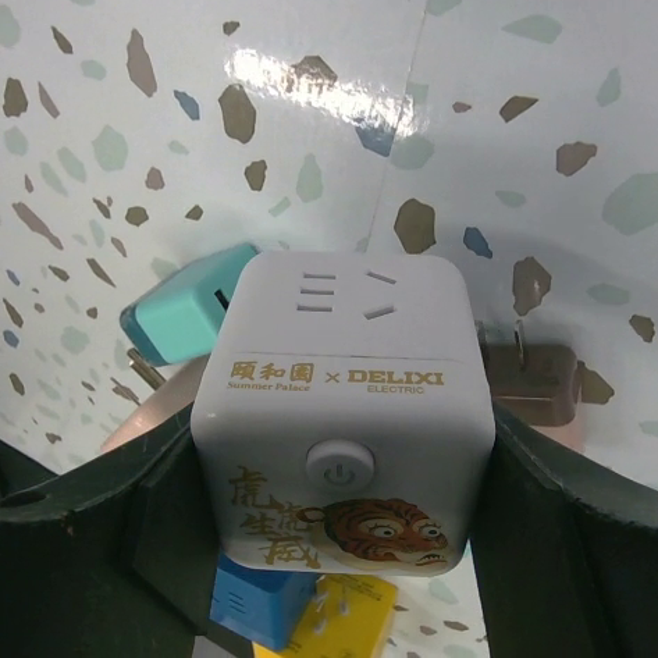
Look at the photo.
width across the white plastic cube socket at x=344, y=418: 53 millimeters
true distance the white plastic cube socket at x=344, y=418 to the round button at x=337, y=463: 9 millimeters
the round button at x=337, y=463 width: 12 millimeters
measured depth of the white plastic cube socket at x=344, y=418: 95 millimeters
